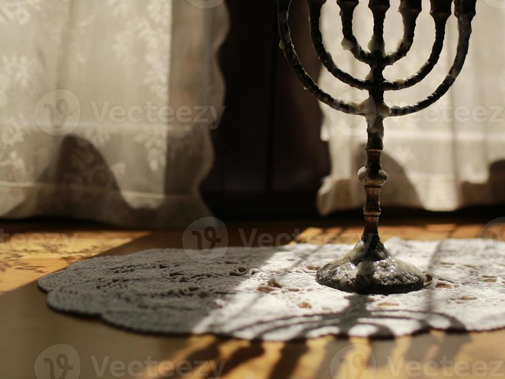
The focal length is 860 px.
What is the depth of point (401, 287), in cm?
72.6
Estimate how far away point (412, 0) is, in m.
0.733
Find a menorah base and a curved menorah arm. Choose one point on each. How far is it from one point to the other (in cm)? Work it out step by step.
Menorah base: at (371, 270), depth ~ 72.8 cm
Curved menorah arm: at (288, 49), depth ~ 73.8 cm
Offset in the image plane ~ 20.0 cm
Depth offset = 73.8 - 72.8 = 1.0 cm
Distance = sqrt(offset in the image plane**2 + depth offset**2) = sqrt(20.0**2 + 1.0**2) = 20.0 cm
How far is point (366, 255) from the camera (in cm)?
74.6
